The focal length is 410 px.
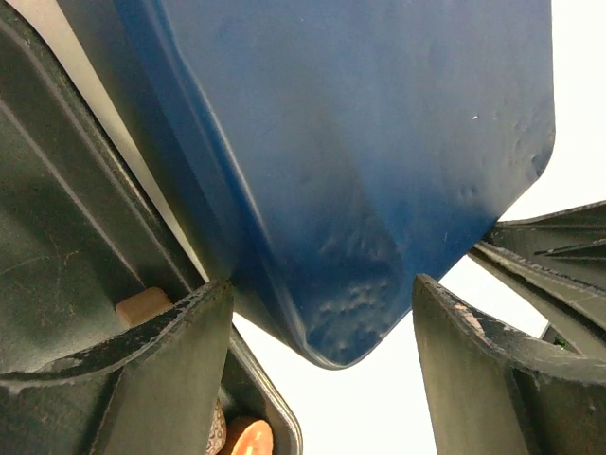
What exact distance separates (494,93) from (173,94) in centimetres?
13.2

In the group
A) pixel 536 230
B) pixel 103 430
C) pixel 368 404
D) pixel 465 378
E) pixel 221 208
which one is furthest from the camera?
pixel 368 404

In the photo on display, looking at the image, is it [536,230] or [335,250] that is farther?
[536,230]

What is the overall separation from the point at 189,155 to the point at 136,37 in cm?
2.8

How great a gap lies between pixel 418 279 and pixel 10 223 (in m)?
0.129

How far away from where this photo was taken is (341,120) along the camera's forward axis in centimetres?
11.8

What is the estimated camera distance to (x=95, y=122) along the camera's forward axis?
11.8 centimetres

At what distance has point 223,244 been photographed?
0.120m

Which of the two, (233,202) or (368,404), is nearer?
(233,202)

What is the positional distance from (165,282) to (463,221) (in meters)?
0.122

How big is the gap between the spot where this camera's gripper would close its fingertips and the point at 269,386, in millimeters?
60

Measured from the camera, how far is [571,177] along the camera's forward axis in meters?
0.398

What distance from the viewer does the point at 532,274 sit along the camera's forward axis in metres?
0.171

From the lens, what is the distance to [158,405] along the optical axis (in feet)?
0.275

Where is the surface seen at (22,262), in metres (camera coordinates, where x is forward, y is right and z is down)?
(0.133, -0.089, 0.011)

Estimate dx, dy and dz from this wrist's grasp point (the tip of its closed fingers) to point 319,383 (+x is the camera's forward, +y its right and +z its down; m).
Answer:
(0.074, 0.003, 0.066)

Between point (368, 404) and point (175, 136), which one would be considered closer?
point (175, 136)

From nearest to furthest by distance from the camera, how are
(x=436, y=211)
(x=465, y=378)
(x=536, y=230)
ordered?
1. (x=465, y=378)
2. (x=436, y=211)
3. (x=536, y=230)

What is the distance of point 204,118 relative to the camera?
0.094m

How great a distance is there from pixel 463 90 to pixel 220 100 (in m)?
0.101

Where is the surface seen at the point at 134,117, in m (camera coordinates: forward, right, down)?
(0.114, -0.046, -0.030)

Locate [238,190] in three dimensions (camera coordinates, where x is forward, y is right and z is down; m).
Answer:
(0.102, -0.016, -0.009)

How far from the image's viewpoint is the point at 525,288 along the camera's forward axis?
0.177 metres

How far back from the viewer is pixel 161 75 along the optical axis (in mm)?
92

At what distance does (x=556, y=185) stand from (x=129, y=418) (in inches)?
16.48

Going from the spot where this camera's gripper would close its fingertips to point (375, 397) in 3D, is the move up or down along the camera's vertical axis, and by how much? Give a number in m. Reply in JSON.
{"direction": "down", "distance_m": 0.088}

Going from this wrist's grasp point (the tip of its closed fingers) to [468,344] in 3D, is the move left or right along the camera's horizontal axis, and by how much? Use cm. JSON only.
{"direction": "right", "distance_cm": 2.9}
